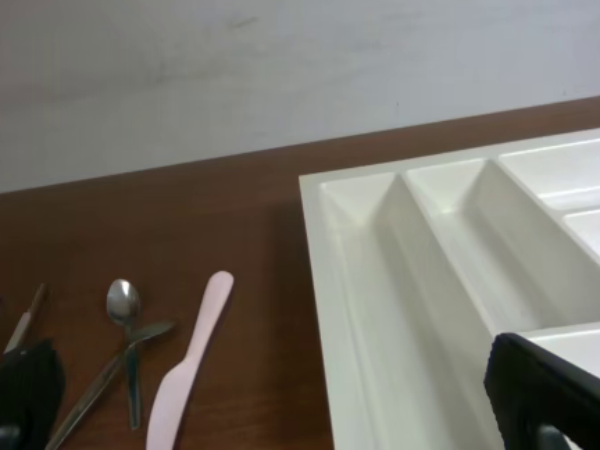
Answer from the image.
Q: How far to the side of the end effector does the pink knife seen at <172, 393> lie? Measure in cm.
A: Left: 7.0cm.
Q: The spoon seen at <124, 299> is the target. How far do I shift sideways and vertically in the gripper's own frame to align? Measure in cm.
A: Left: 12.6cm, down: 16.2cm.
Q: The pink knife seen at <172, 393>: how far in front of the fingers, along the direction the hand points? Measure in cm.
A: About 14.3cm.
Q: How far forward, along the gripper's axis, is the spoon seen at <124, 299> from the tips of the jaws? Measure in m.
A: About 0.224m.
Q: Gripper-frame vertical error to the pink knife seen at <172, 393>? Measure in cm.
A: Down: 17.6cm.
